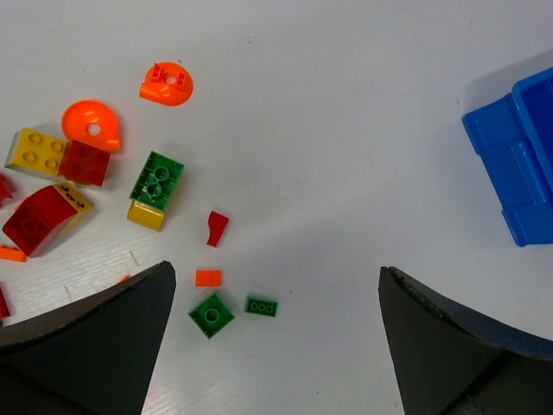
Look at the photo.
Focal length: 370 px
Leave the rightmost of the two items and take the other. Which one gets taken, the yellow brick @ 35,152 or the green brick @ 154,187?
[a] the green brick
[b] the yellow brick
[b] the yellow brick

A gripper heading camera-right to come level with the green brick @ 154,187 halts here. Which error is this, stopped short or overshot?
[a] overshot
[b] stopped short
[a] overshot

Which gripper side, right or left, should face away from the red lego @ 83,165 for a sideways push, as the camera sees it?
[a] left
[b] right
[b] right

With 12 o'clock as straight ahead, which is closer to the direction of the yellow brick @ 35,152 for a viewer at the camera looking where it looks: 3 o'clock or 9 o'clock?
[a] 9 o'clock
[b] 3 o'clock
[a] 9 o'clock

